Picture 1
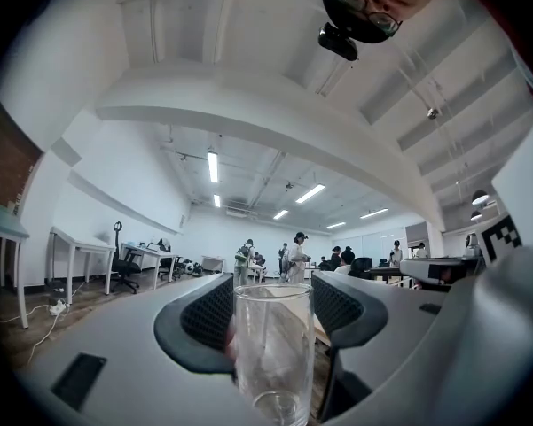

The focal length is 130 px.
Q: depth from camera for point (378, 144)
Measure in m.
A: The image puts point (378, 144) at a depth of 1.81 m.
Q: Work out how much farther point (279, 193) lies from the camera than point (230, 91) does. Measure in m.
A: With point (230, 91) set to zero depth, point (279, 193) sits at 4.27 m.
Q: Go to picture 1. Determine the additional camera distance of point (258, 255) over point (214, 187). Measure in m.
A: The camera's distance to point (258, 255) is greater than its distance to point (214, 187) by 0.83 m.
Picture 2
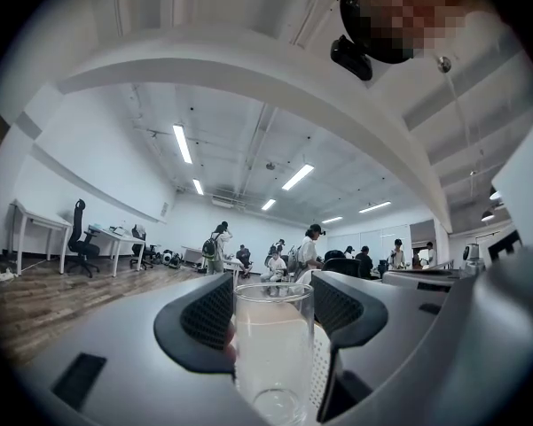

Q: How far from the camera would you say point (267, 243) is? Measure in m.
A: In camera coordinates, point (267, 243) has a depth of 6.02 m.
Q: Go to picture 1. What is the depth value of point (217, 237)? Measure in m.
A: Measured from the camera, point (217, 237) is 5.99 m away.
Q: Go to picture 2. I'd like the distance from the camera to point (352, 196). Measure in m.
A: The distance between the lens and point (352, 196) is 4.81 m.
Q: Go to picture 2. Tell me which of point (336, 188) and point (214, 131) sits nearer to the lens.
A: From the camera's viewpoint, the closer of point (336, 188) and point (214, 131) is point (214, 131).
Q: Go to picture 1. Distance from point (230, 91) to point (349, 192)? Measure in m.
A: Between point (349, 192) and point (230, 91), the distance is 5.04 m.
